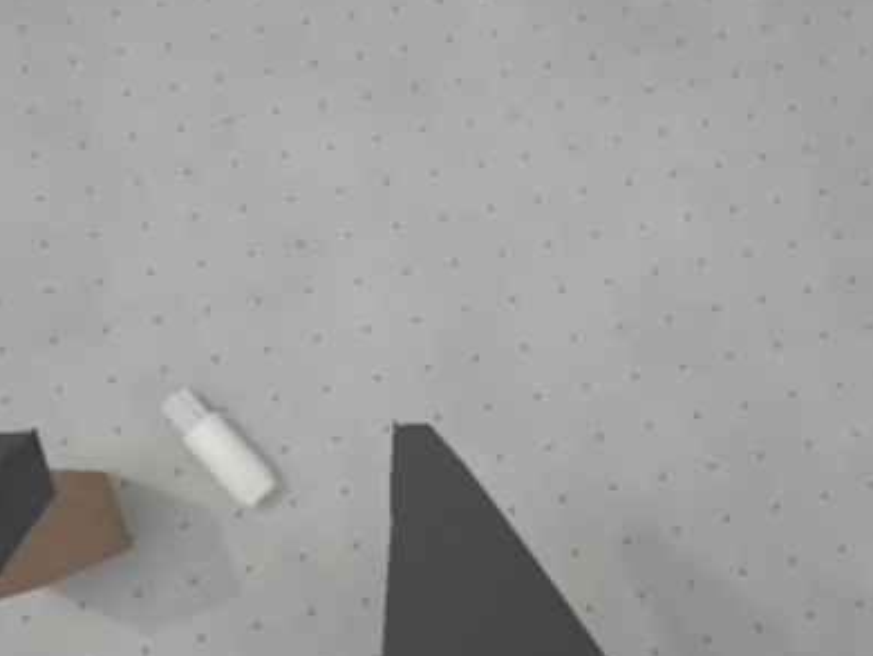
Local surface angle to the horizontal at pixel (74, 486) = 90 deg
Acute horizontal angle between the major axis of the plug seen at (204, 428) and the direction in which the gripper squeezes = 47 deg
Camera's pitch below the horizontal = 77 deg
